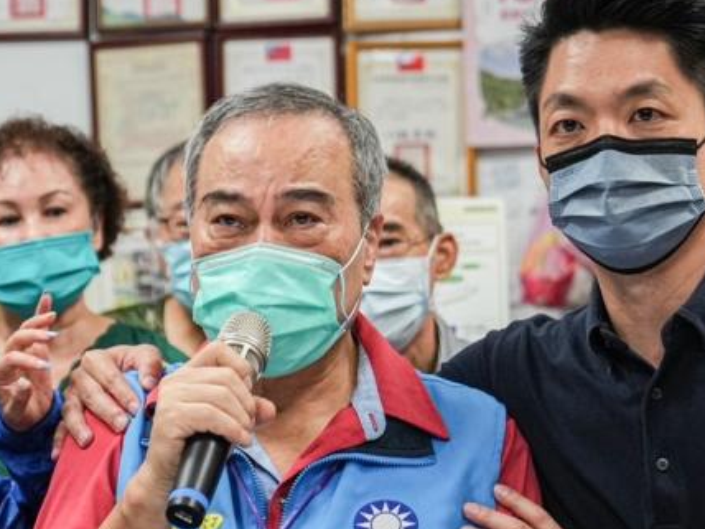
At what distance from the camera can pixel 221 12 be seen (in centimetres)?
441

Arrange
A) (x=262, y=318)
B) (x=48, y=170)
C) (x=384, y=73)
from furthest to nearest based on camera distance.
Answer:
1. (x=384, y=73)
2. (x=48, y=170)
3. (x=262, y=318)

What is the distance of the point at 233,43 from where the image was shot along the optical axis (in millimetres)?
4406

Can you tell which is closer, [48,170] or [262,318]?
[262,318]

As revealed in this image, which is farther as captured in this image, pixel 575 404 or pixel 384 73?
pixel 384 73

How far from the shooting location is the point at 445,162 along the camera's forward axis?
4.31 metres

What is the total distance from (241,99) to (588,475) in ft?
1.99

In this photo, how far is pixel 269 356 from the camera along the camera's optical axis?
172cm

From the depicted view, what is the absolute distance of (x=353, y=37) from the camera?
4.37 m

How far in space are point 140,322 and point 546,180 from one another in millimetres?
1310

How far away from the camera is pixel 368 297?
2.84m

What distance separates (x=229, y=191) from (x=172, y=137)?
2676 mm

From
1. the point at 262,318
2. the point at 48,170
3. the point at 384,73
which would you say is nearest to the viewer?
the point at 262,318

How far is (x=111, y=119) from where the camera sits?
4.42 meters

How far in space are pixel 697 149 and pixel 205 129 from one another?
23.2 inches

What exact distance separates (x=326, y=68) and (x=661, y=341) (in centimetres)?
272

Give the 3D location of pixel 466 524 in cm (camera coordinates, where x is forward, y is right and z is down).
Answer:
(167, 13, 29)

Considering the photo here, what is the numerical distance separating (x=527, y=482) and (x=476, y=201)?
234 centimetres

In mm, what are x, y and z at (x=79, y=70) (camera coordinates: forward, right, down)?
(4471, -800, -570)

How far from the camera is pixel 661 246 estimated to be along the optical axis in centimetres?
178

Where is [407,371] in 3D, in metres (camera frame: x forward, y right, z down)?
(1.82, 0.07, 0.13)

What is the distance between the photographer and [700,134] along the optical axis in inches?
71.7
